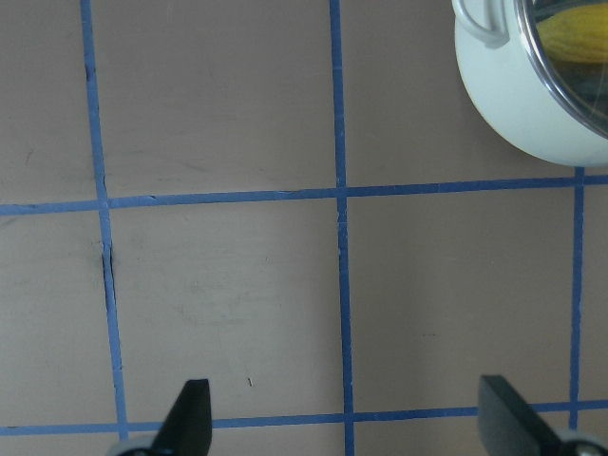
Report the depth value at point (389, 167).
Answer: 44.0 centimeters
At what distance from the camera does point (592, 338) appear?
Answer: 46.0 centimeters
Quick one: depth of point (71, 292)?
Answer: 45.2 centimeters
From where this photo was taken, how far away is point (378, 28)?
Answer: 42.5 centimeters
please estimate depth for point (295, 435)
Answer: 47.0 centimeters
